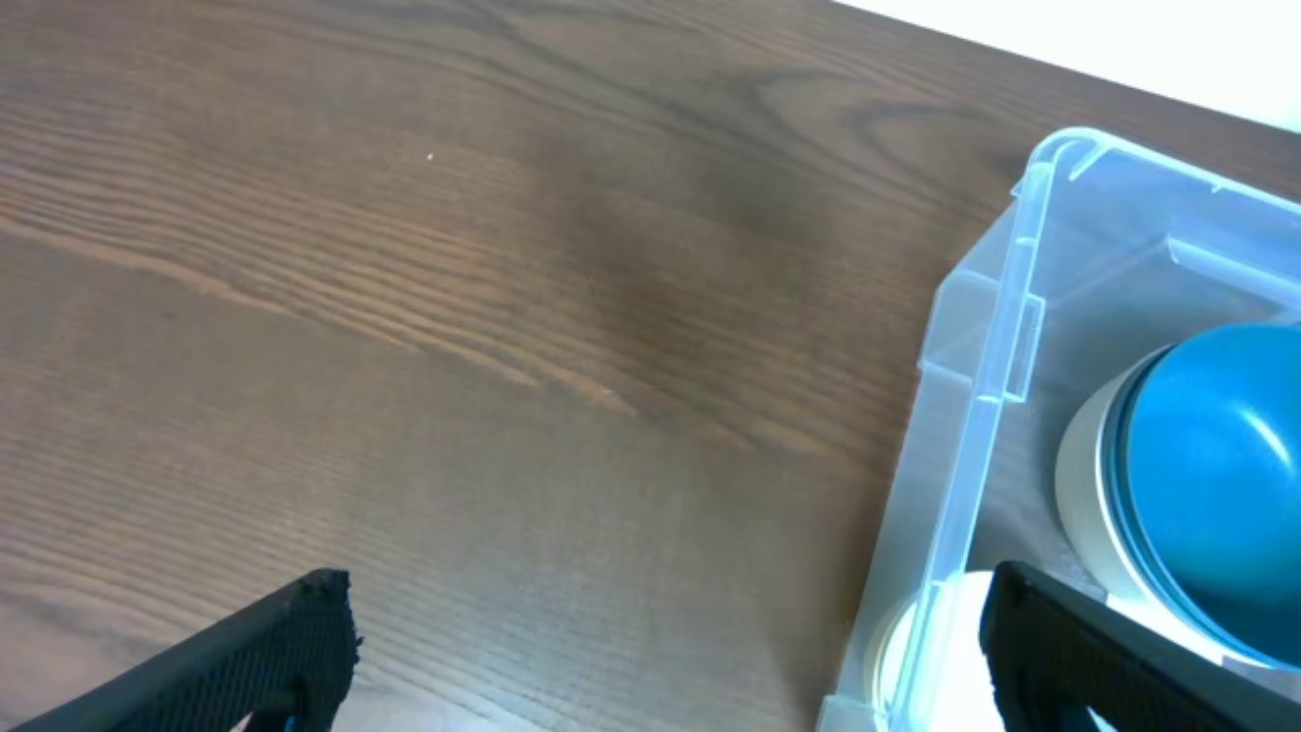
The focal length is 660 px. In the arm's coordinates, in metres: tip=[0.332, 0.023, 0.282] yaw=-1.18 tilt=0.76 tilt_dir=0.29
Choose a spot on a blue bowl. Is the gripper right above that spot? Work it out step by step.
Blue bowl: at (1208, 436)
Where the gripper would land: (602, 577)
Offset right in the image ≈ 0.348 m
Offset up in the image ≈ 0.081 m
Image right, in the arm's axes = (cos(yaw), sin(yaw)) = (cos(-1.18), sin(-1.18)) = (0.381, -0.925)
Image up, in the arm's axes = (-sin(yaw), cos(yaw)) = (0.925, 0.381)
Move = offset right * image right + offset up * image up = 0.348 * (0.381, -0.925) + 0.081 * (0.925, 0.381) = (0.208, -0.291) m
Goal = tip + move = (0.332, 0.023) + (0.208, -0.291) = (0.540, -0.268) m
Distance to move = sqrt(0.208^2 + (-0.291)^2) = 0.358 m
Lined up (within 0.02 m)? 0.358 >= 0.02, so no
